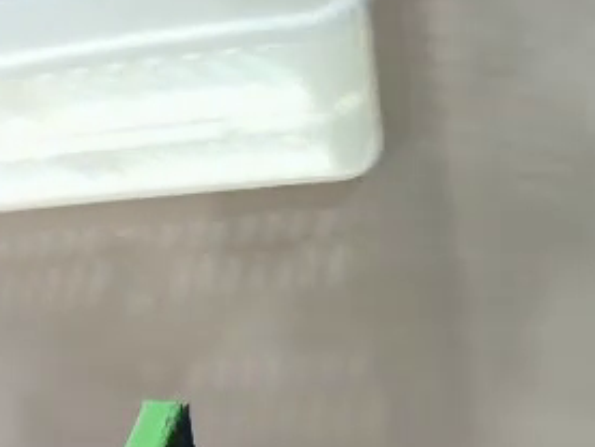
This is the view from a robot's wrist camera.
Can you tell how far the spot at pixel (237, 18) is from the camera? Its depth is about 6.7 inches.
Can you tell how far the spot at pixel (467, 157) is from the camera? Its depth is about 13.0 inches.
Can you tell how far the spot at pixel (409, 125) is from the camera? Its depth is about 13.3 inches.
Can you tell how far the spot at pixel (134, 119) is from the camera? Its depth is about 9.7 inches.
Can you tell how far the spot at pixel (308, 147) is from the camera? Its depth is about 11.2 inches.
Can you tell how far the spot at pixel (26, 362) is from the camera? Its depth is about 13.4 inches.
